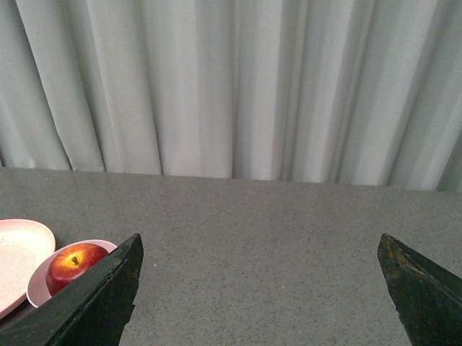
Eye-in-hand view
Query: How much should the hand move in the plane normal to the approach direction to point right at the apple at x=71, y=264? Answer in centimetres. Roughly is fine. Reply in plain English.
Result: In the end effector's frame, pointing the fingers straight at the apple at x=71, y=264 calls for a shift of 20 cm left and 19 cm down.
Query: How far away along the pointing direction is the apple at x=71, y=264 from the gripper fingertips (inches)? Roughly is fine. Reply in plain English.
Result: The along-axis distance from the fingertips to the apple at x=71, y=264 works out to 7 in.
